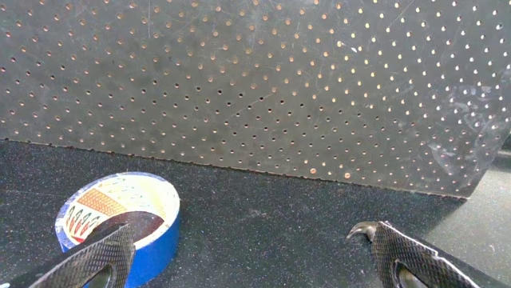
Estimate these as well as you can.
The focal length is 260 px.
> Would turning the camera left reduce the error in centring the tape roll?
Yes.
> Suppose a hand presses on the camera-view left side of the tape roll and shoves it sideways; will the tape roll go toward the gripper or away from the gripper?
Toward the gripper.
